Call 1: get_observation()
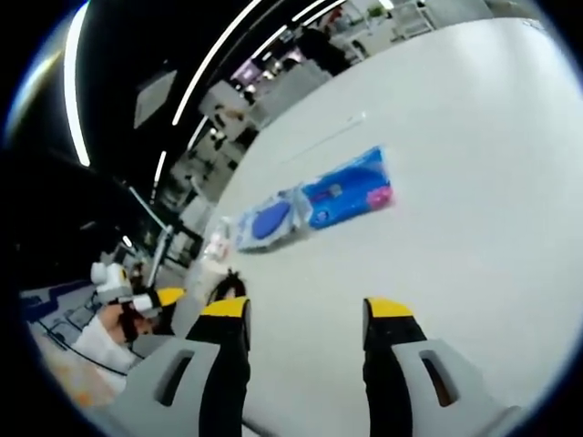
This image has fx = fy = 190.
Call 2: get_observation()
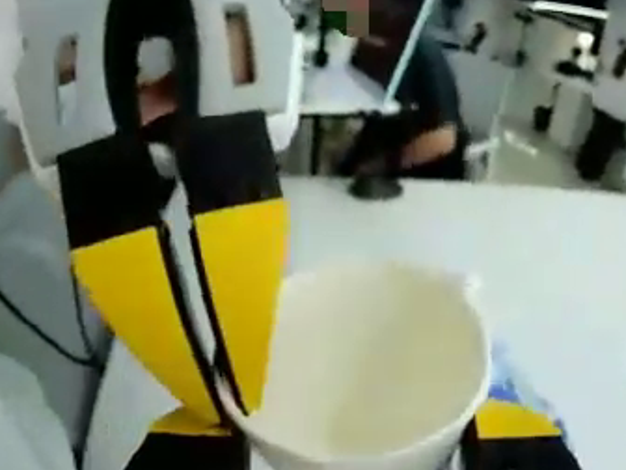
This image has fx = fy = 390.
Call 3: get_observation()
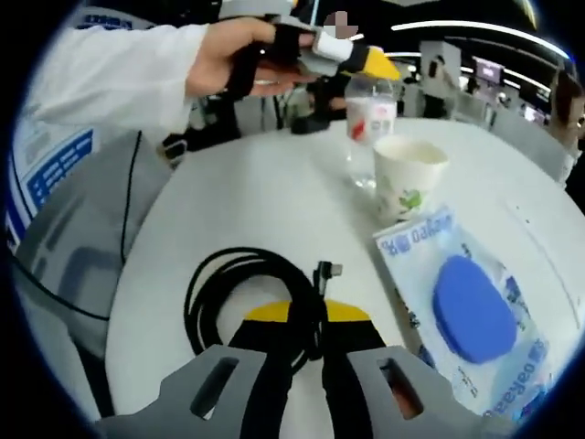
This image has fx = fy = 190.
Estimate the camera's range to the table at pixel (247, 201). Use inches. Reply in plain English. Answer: Estimated at 9.9 inches.
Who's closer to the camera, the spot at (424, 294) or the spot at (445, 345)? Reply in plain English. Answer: The spot at (445, 345), by the look of it.
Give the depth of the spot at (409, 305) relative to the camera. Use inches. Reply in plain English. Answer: 4.4 inches from the camera.
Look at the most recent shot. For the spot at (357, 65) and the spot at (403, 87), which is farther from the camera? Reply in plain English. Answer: I think the spot at (403, 87).
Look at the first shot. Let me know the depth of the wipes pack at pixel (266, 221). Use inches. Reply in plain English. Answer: About 14.7 inches from the camera.
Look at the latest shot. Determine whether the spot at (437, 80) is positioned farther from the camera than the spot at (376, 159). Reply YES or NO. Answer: YES
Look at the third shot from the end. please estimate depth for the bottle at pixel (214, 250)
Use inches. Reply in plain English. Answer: Around 17.1 inches.
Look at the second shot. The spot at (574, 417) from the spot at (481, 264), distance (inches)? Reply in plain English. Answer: Straight line: 10.8 inches.
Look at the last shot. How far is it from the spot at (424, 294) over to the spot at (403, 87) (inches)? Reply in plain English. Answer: I'd say 179.9 inches.
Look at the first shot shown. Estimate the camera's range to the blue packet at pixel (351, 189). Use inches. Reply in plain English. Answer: 10.2 inches, roughly.
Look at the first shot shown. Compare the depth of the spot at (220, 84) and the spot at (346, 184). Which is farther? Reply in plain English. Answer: It would be the spot at (220, 84).
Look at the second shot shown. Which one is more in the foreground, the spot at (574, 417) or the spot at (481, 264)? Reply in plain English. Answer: That's the spot at (574, 417).
